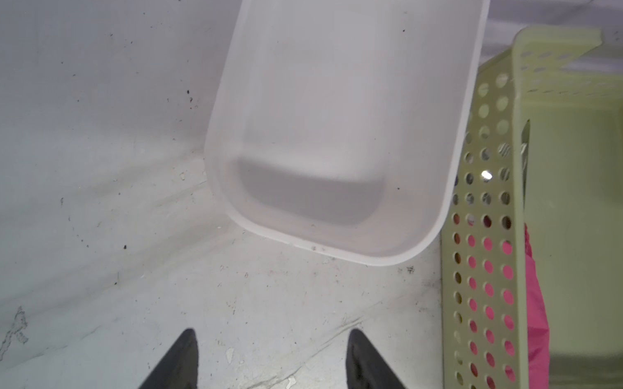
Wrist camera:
Question: Please report the distance between the lens and pixel (x=286, y=355). Use inches. Just the number.
Answer: 9.3

Question: How much farther off is pixel (x=589, y=299) than pixel (x=8, y=83) in inches? Just the number.
Answer: 4.2

Question: Is pixel (x=570, y=357) or is the white tub at (x=349, y=73) the farther one from the camera?
Answer: pixel (x=570, y=357)

